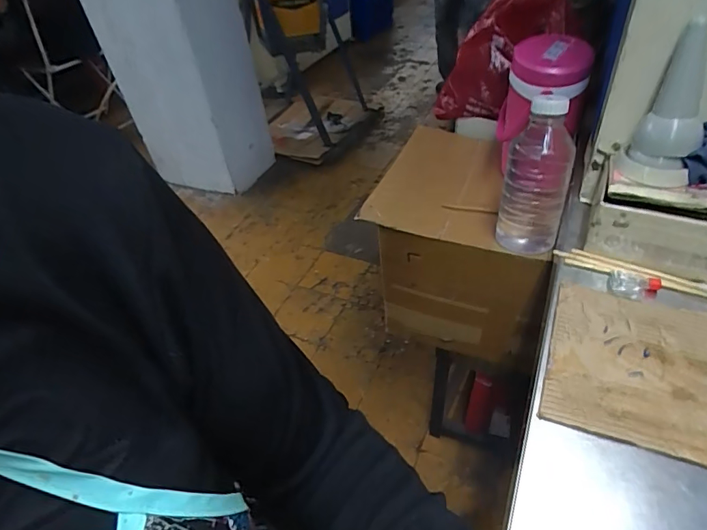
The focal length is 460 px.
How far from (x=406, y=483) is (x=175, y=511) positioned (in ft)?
0.495

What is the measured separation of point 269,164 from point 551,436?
83.03 inches

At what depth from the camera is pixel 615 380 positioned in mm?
413

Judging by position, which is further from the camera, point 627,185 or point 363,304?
point 363,304

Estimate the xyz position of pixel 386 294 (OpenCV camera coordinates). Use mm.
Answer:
(67, 56, 880)

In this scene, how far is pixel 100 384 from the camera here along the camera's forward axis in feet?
0.496

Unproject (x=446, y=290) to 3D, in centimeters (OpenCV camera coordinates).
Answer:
(16.7, 4.6, 80.3)

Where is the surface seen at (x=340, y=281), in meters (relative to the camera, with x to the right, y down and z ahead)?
(-0.043, 0.060, 1.722)

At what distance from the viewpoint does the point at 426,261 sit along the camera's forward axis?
0.781 metres

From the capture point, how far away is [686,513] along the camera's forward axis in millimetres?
327

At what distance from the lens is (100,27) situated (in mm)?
1877

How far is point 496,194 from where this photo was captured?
2.536 feet

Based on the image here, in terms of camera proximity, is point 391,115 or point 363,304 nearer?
point 363,304

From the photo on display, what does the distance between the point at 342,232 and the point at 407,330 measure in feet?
3.228

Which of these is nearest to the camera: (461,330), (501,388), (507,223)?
(507,223)

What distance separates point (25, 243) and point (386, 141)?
2539mm

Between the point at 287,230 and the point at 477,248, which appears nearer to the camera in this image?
the point at 477,248

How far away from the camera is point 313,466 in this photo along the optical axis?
288 millimetres

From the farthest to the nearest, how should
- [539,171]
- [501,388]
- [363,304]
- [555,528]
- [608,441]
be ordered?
[363,304] → [501,388] → [539,171] → [608,441] → [555,528]

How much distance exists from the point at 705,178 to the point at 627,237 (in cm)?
10.1

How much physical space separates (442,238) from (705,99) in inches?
15.06

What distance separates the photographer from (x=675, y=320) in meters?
0.466

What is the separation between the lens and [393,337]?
1464mm
